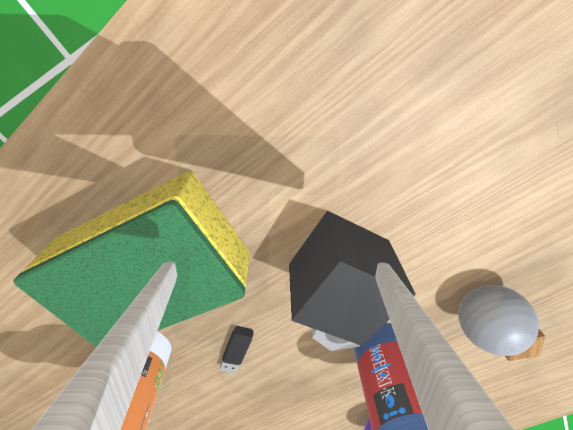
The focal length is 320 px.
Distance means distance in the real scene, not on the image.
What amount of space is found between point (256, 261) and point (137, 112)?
0.325 feet

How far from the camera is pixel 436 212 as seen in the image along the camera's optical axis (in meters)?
0.174

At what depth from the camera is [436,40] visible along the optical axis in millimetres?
130

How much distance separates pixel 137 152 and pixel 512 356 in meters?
0.257

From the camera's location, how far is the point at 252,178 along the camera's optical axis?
0.161 m

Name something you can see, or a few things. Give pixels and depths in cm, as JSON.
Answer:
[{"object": "ball", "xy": [498, 320], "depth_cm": 17.4}, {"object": "USB stick", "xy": [236, 348], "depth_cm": 22.0}, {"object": "bottle", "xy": [388, 383], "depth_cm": 18.7}, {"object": "sponge", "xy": [131, 254], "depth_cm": 14.0}, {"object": "block", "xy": [341, 279], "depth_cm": 14.2}]

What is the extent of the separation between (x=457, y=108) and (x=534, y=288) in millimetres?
140

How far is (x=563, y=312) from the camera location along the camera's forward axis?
0.717 ft

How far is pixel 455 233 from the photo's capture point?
7.15 inches

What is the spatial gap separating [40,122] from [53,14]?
46 millimetres

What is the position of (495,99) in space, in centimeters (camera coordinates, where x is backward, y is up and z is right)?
(-14.3, 5.1, 9.3)

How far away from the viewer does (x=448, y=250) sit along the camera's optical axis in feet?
0.617

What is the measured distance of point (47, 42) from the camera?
128mm

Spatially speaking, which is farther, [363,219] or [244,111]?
[363,219]

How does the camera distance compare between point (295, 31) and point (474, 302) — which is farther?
point (474, 302)

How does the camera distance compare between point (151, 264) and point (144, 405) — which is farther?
point (144, 405)

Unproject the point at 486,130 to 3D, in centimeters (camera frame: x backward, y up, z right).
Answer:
(-15.0, 4.0, 9.4)

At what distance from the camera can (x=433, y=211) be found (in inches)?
6.84
